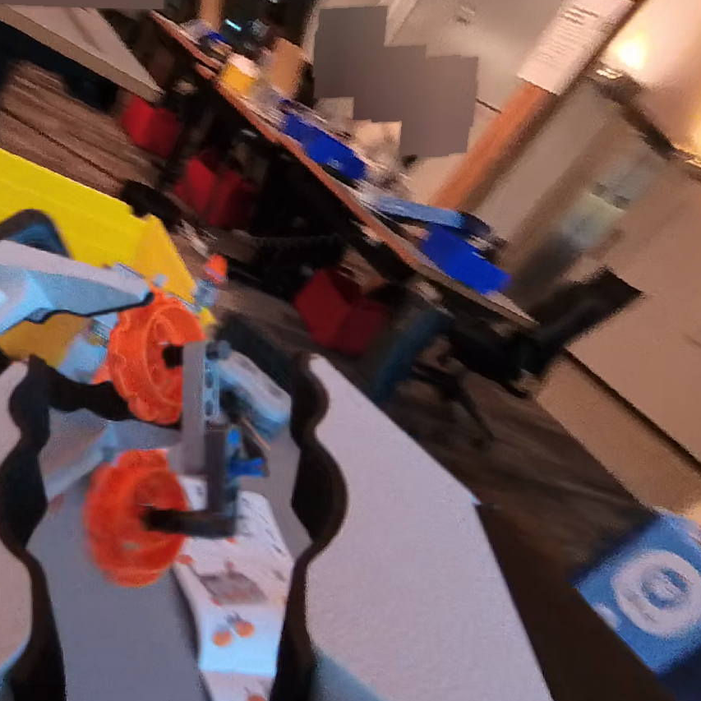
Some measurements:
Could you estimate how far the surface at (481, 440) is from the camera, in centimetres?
I'd estimate 376.0 centimetres.
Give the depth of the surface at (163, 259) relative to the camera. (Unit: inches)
Around 26.6 inches.
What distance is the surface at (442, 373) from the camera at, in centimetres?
I'd estimate 356.1 centimetres.
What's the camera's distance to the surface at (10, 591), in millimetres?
69 millimetres, roughly.
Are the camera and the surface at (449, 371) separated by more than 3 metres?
yes
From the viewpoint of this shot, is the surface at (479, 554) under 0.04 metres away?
no
